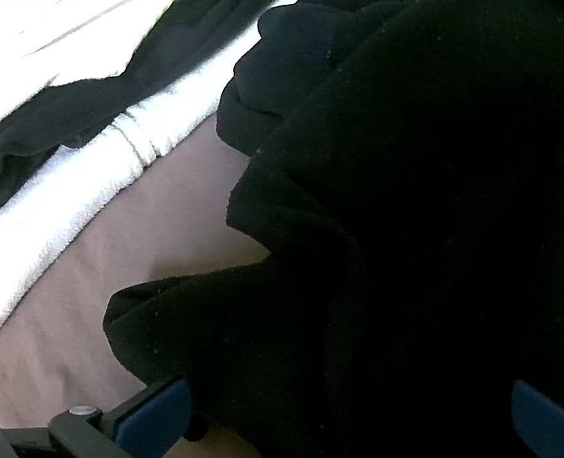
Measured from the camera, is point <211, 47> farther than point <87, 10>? yes
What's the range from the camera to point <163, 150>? 26.8 cm
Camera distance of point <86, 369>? 22.7 cm
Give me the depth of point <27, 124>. 22.7 cm
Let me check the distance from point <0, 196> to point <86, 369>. 10.2 cm
